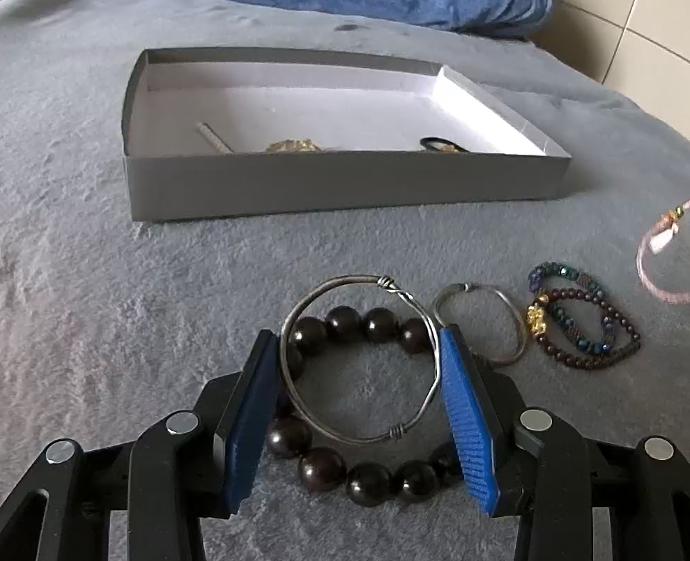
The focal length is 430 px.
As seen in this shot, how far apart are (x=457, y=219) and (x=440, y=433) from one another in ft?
0.467

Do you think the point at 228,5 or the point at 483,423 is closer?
the point at 483,423

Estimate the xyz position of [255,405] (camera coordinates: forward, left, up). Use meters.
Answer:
(0.094, 0.020, -0.029)

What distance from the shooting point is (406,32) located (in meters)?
0.729

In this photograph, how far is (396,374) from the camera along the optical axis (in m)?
0.159

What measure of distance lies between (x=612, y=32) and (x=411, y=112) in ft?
4.901

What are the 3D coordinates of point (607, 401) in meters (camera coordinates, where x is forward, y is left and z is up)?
(0.161, -0.115, -0.057)

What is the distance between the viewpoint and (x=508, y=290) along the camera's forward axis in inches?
8.21

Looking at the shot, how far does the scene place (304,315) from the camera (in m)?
0.175

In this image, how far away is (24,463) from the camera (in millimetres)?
98

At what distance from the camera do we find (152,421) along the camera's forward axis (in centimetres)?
12.5

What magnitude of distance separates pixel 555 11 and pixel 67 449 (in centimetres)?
205.8

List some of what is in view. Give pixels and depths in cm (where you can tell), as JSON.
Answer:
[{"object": "grey cardboard tray", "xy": [348, 189], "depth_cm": 21.9}, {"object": "silver wire bangle", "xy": [306, 388]}, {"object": "thinner silver ring bangle", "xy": [484, 332]}]

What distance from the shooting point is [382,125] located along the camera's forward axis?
32.6 cm

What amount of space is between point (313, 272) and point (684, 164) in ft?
2.129

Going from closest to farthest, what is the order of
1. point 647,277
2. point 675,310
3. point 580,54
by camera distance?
point 675,310 < point 647,277 < point 580,54

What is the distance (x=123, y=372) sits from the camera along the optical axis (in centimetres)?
13.4

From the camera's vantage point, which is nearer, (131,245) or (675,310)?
(131,245)
